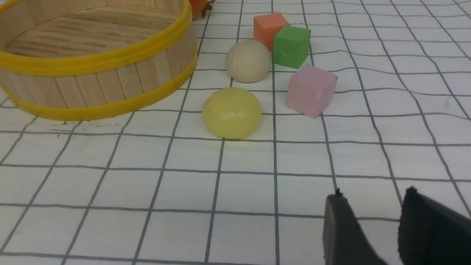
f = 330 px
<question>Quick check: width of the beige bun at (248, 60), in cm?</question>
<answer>5.0 centimeters</answer>
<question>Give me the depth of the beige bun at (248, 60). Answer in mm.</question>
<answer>350 millimeters</answer>
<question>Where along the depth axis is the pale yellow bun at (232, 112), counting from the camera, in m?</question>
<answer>0.286 meters</answer>
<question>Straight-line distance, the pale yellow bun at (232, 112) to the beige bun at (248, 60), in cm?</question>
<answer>8.8 centimeters</answer>
